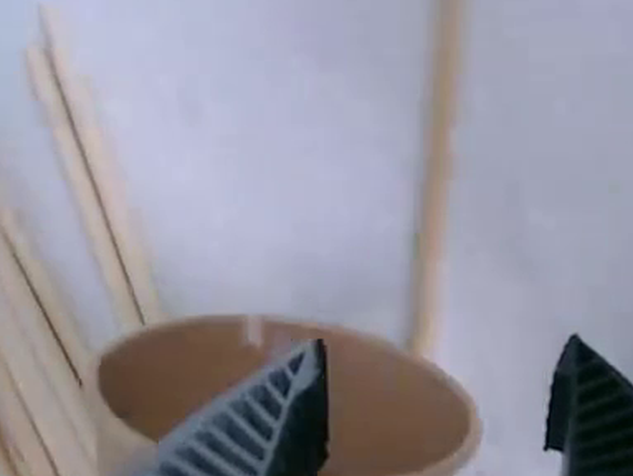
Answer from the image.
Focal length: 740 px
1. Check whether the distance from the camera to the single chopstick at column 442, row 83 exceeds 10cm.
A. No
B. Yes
B
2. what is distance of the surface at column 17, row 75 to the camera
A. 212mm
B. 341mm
A
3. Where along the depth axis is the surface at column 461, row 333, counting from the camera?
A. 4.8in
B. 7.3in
B
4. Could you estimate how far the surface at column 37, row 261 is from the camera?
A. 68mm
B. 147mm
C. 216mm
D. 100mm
C
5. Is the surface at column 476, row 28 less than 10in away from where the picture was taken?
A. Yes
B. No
A
